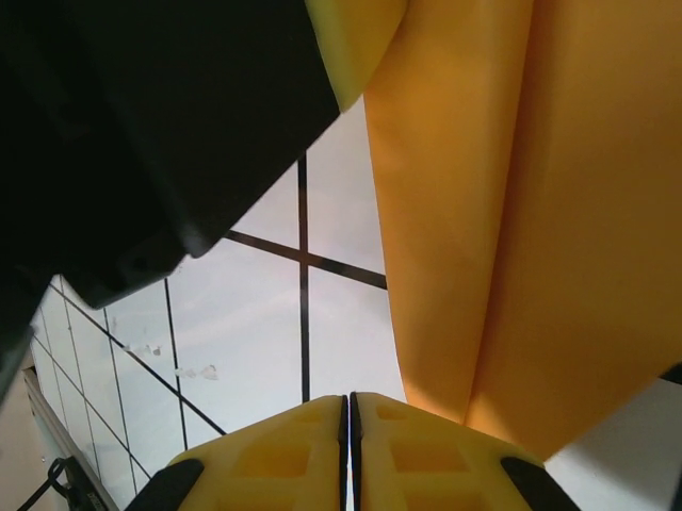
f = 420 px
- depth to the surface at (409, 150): 3.7 inches
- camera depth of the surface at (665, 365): 2.9 inches
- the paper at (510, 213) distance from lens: 3.4 inches
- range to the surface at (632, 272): 2.9 inches
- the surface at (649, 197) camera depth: 2.7 inches
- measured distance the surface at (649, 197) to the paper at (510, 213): 0.9 inches
